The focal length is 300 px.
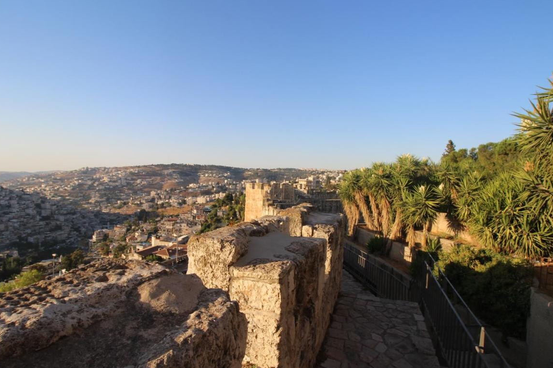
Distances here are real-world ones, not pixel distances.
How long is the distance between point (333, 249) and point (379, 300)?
2306 millimetres

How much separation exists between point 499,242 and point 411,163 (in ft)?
23.3

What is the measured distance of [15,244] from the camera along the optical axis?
4687cm

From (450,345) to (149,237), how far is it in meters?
49.3

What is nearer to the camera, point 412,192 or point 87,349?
point 87,349

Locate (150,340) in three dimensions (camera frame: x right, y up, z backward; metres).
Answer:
(-0.61, -0.76, -1.46)

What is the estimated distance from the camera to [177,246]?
2971 centimetres

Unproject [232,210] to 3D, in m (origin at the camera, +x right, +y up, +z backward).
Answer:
(-5.96, -3.57, -40.65)

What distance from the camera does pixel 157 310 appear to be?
1.66 m

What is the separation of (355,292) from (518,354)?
144 inches

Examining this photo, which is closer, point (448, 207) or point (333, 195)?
point (448, 207)

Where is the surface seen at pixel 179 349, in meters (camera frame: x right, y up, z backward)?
(-0.40, -0.69, -1.26)

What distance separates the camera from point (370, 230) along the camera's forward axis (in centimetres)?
1790

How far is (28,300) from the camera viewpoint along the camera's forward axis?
1.53 meters

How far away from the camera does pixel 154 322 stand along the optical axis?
158cm

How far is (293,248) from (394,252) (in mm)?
12688

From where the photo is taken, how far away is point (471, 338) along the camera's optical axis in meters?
3.41

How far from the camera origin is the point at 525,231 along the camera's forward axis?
8755 millimetres

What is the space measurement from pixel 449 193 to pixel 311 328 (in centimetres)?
1243

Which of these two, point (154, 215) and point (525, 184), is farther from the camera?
point (154, 215)

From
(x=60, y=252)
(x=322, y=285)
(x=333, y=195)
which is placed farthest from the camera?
(x=60, y=252)

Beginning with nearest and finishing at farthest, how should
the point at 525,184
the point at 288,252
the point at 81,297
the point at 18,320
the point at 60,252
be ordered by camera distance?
the point at 18,320 < the point at 81,297 < the point at 288,252 < the point at 525,184 < the point at 60,252

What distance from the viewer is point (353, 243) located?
1764 centimetres
